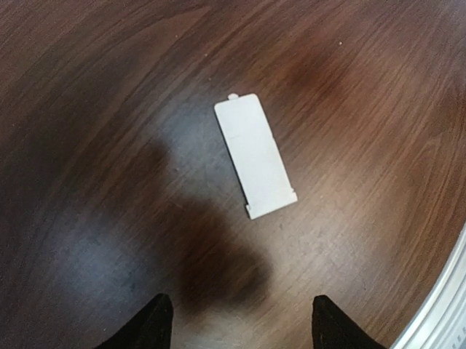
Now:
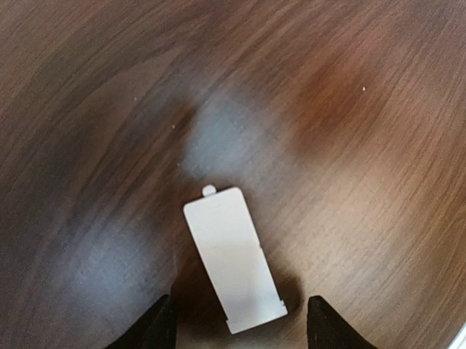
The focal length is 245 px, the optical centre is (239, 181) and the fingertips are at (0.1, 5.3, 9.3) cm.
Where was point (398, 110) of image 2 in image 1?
[368, 59]
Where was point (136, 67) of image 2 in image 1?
[176, 16]
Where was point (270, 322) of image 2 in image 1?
[283, 209]
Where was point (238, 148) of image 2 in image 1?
[253, 71]
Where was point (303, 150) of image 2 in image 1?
[299, 76]
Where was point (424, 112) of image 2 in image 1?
[389, 64]
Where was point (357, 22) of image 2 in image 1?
[334, 1]
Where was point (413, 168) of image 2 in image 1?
[383, 101]
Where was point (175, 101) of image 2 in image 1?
[206, 39]
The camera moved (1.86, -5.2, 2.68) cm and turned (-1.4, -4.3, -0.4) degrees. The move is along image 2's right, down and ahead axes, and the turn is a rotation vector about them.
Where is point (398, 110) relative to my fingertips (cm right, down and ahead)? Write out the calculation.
Same point in image 1: (368, 59)
Lens distortion: too large to triangulate
Depth: about 10.8 cm
Right of the camera: about 8.5 cm
Down from the camera: about -3.8 cm
Offset = (right, down, depth) - fingertips = (8.5, -3.8, 10.8) - (0.1, 5.3, 9.3) = (8.4, -9.1, 1.5) cm
Between the fingers? no
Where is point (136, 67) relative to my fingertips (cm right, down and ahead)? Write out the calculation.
Same point in image 1: (176, 16)
Lens distortion: significant, but it mostly cancels in the depth
Without the rotation = (176, 16) rotated by (1.4, 4.3, 0.4) degrees = (196, 10)
Disparity in x = 196 - 136 = 60 px
Pixels from centre = 196 - 239 = -43 px
Depth = (focal length * move right - pixels from centre * move ahead) / disparity = (245 * 1.86 - (-43) * 2.68) / 60 = (455.7 - (-115.24)) / 60 = 570.94 / 60 = 9.5 cm
Right of the camera: about -4.6 cm
Down from the camera: about -5.1 cm
Offset = (right, down, depth) - fingertips = (-4.6, -5.1, 9.5) - (0.1, 5.3, 9.3) = (-4.7, -10.4, 0.2) cm
Between the fingers? no
